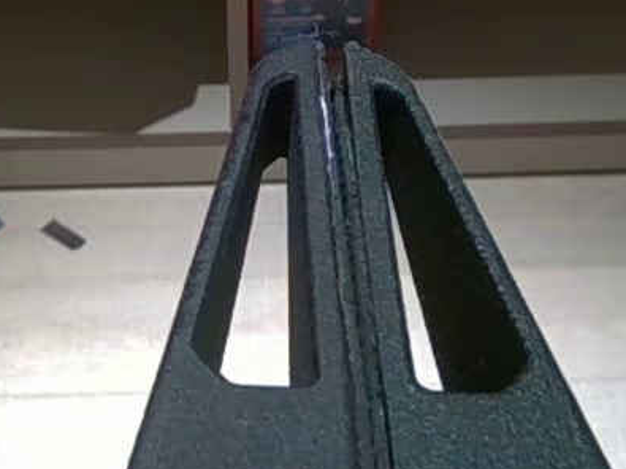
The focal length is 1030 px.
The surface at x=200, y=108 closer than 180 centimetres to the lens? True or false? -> true
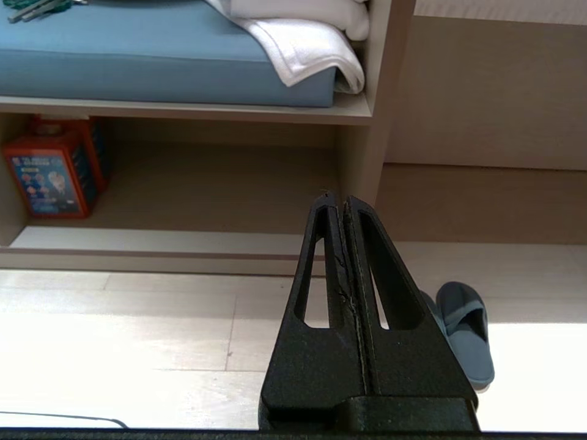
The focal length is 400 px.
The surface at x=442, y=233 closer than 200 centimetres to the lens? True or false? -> true
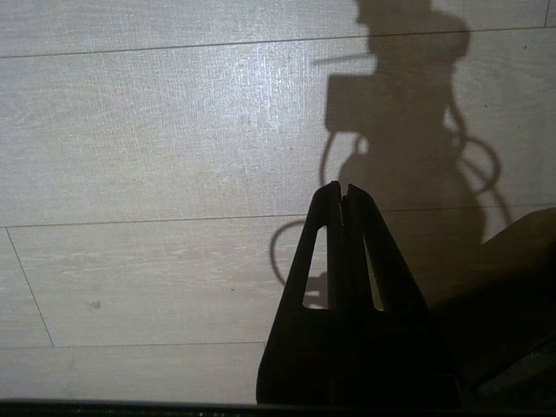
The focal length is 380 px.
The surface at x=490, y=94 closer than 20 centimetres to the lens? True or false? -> false
